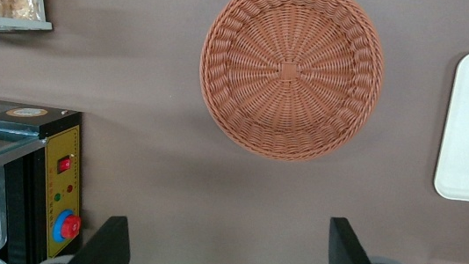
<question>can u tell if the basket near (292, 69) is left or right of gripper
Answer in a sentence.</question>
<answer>In this image, the basket near (292, 69) sits on the gripper's right.</answer>
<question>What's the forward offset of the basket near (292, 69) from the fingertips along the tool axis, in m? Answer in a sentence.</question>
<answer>To be level with the basket near (292, 69), the gripper must still advance 0.437 m.</answer>
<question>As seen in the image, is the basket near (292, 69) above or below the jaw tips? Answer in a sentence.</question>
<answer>The basket near (292, 69) appears above the jaw tips in the image.</answer>
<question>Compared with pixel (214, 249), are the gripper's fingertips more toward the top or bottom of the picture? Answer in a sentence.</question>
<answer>The gripper's fingertips are closer to the top edge than pixel (214, 249).</answer>
